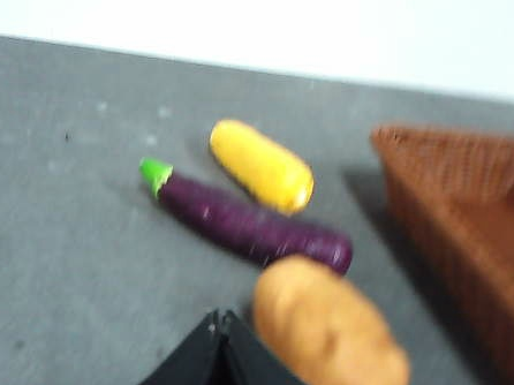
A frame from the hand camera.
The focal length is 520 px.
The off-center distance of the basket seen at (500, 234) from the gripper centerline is 24.3 cm to the right.
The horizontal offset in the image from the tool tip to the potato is 5.2 cm to the right.
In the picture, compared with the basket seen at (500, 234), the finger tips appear lower.
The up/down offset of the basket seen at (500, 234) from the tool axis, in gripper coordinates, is 9.8 cm down.
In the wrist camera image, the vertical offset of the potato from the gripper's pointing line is 6.4 cm down.
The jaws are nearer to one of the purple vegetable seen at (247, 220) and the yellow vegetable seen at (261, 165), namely the purple vegetable.
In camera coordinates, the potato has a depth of 24.2 cm.
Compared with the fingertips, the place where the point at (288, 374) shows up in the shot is lower.
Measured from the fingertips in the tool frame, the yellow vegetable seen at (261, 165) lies 3.3 cm to the right, 3.6 cm down and 30.7 cm forward.
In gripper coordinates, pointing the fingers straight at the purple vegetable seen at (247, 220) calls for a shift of 1.8 cm to the right and 5.3 cm down.
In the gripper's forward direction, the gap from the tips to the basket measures 31.0 cm.
